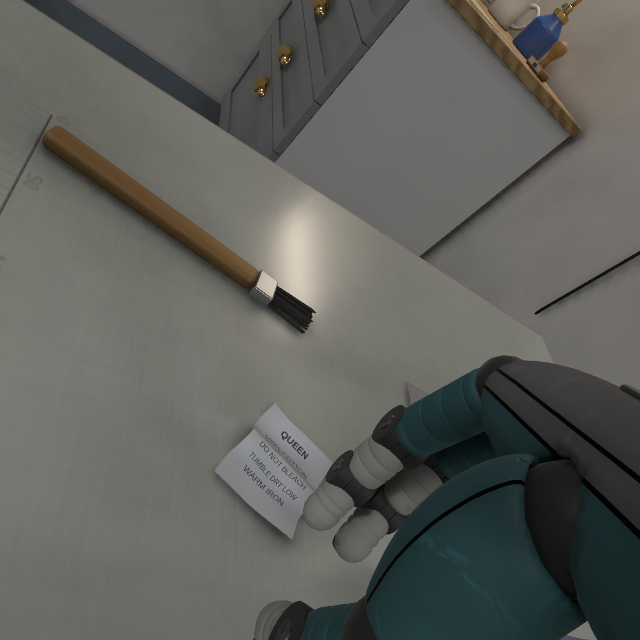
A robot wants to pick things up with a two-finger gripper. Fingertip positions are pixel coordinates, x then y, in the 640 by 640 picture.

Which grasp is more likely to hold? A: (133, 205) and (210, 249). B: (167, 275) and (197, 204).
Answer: B

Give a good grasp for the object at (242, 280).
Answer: [[178, 260], [201, 225]]

